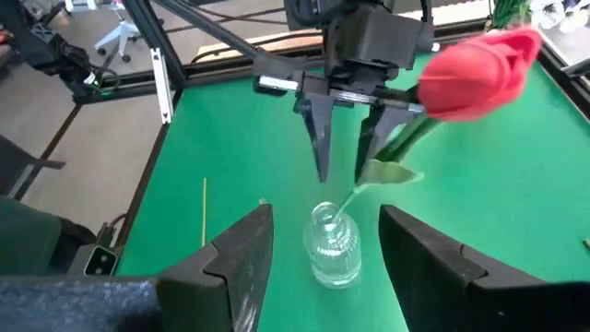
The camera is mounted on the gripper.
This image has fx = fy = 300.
Can you tell how far the surface at 488,246 is from the camera in m? Just the number.
Answer: 0.367
From the camera, how far is the surface at 366,151 in m? Just the number.
Answer: 0.272
Could you check which is nearer to the camera, the surface at 104,273 or the surface at 87,201?
Answer: surface at 104,273
The surface at 104,273 to the surface at 58,179, how far in m? Just the number.
Answer: 1.972
The surface at 58,179 is it farther from camera than the surface at 568,77? Yes or no?
Answer: yes
How far does the surface at 478,158 lie from the point of view of this shot in m? Just the number.
Answer: 0.448
